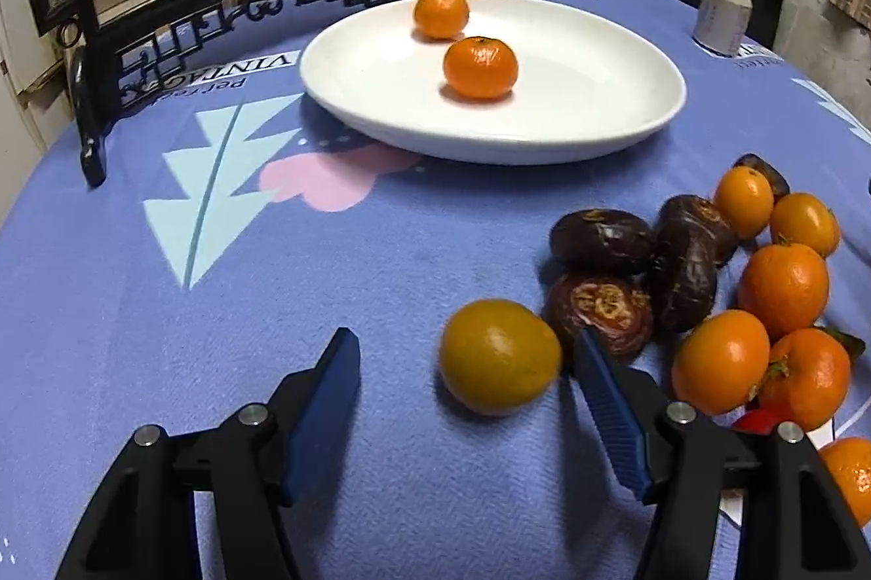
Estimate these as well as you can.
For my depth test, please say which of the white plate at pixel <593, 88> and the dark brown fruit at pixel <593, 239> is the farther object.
the white plate
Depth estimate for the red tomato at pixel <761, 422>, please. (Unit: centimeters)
10.0 centimeters
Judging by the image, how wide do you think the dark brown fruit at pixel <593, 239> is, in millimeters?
23 millimeters
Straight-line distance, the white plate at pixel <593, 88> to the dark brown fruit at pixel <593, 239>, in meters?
0.174 meters
